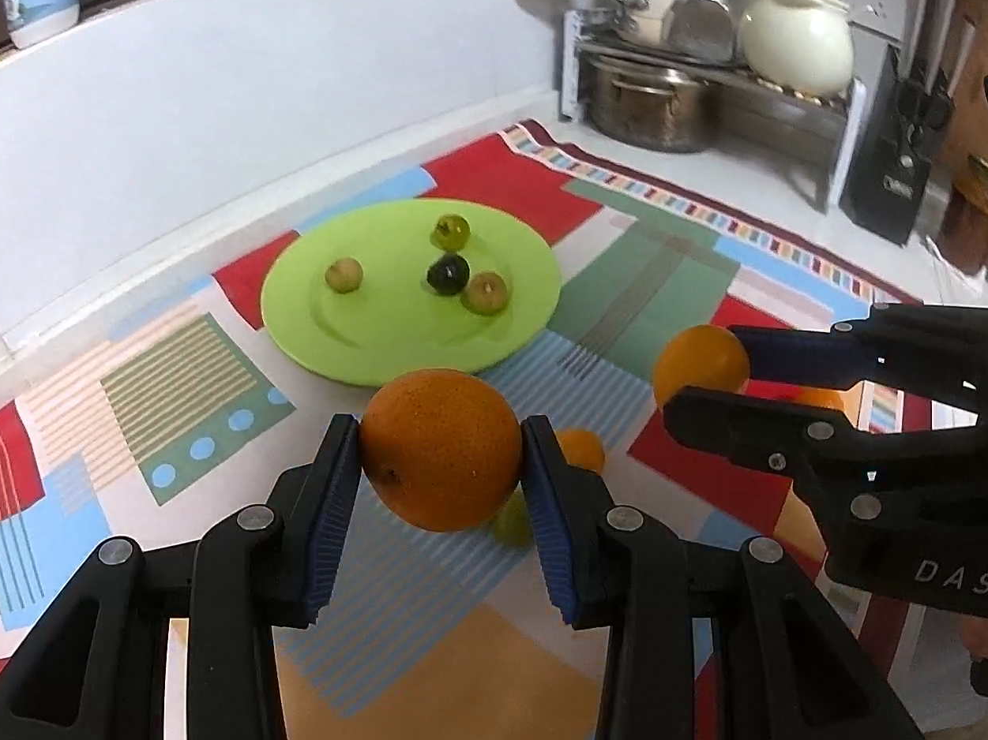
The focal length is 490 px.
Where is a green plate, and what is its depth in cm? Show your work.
Location: (376, 333)
Endpoints: (262, 310), (559, 268)
Size in pixels = √((559 − 262)² + (310 − 268)²) = 300 px
True size ≈ 21.5 cm
Depth = focal length × true size / size in pixels = 490 × 21.5 / 300 = 35.1 cm
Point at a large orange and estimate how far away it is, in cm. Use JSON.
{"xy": [442, 443], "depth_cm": 10.0}
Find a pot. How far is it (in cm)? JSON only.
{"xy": [657, 109], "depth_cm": 52.8}
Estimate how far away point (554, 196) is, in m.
0.474
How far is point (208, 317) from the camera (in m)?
0.352
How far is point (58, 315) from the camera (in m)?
0.295
